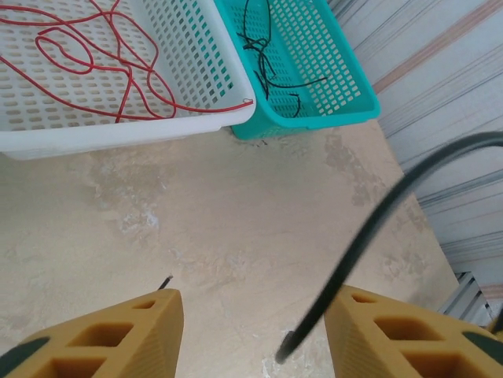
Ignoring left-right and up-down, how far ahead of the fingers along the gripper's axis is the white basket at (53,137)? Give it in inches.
Something like 5.2in.
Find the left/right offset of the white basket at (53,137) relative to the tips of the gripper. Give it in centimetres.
Just about 13.6cm to the left.
